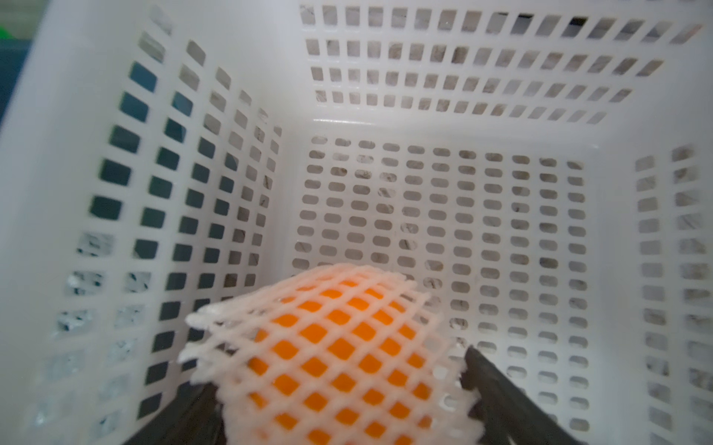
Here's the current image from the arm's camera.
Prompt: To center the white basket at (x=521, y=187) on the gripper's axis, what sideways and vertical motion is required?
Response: right 10.1 cm, then up 3.8 cm

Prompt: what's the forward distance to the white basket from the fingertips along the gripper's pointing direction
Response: 8.0 cm

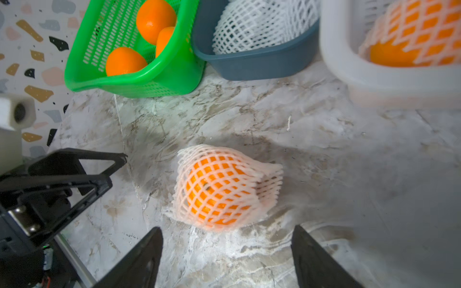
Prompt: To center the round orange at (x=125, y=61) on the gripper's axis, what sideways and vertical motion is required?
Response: left 18.2 cm, then up 8.1 cm

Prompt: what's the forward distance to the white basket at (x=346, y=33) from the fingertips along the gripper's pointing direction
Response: 5.1 cm

